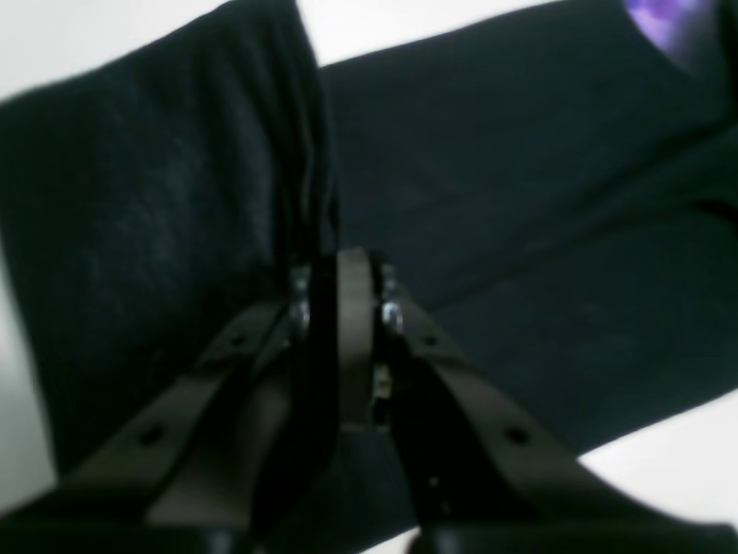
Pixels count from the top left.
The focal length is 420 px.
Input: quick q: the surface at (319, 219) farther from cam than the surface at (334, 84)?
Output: No
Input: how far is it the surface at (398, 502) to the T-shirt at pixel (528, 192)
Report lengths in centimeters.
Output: 13.6 centimetres
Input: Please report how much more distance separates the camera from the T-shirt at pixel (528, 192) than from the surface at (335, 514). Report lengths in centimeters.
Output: 2.7 centimetres
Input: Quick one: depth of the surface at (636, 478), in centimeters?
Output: 16.6 centimetres
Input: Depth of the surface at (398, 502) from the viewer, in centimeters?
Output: 15.8 centimetres
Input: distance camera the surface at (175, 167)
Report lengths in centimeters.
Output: 17.0 centimetres
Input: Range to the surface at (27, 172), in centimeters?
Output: 16.5 centimetres
